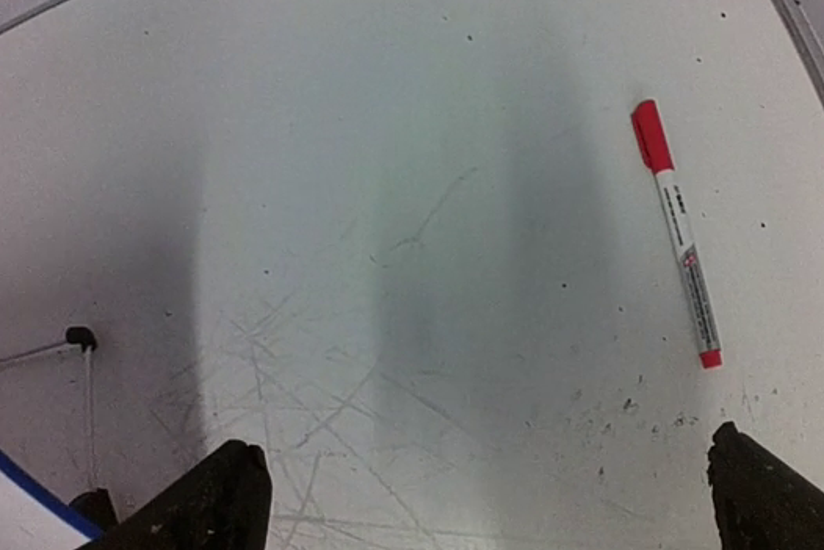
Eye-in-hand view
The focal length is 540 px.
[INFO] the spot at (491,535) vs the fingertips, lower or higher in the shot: lower
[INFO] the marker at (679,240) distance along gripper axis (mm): 160
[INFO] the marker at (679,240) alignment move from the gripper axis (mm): right: 95 and down: 42
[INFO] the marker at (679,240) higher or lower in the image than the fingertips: higher
